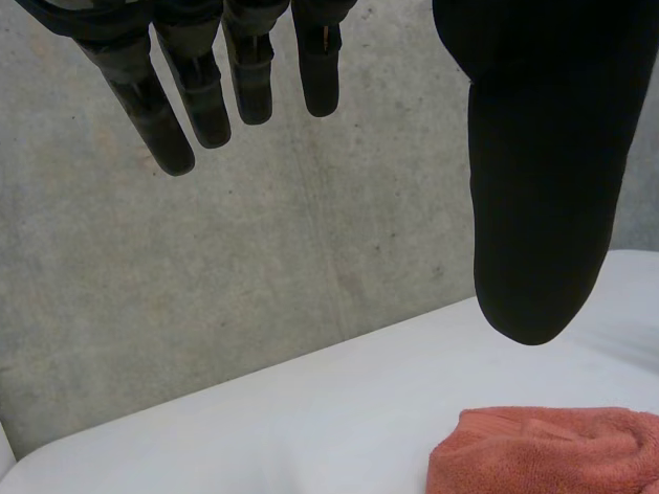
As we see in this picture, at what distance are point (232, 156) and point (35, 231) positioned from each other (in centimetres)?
32.4

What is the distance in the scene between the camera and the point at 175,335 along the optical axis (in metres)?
0.69

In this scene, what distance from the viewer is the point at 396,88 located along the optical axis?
0.76 meters

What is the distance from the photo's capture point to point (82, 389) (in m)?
0.66

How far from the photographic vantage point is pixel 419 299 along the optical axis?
0.81m

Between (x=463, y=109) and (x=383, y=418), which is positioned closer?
(x=383, y=418)

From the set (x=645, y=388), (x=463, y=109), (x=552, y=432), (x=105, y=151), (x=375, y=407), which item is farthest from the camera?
(x=463, y=109)

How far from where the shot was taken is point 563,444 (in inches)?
10.42

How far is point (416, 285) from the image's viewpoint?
0.81 metres

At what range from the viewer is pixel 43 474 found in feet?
1.83

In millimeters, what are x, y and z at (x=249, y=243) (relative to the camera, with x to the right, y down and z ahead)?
(-138, -6, 714)

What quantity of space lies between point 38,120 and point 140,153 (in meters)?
0.15

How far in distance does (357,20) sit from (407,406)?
64.1cm

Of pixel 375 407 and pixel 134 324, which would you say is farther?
pixel 134 324

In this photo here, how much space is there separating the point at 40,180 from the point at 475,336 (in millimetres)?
715

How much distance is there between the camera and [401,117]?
76.7 centimetres

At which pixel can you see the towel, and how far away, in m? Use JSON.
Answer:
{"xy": [548, 451], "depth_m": 0.261}

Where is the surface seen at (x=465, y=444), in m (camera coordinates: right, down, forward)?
(0.114, 0.165, 0.341)
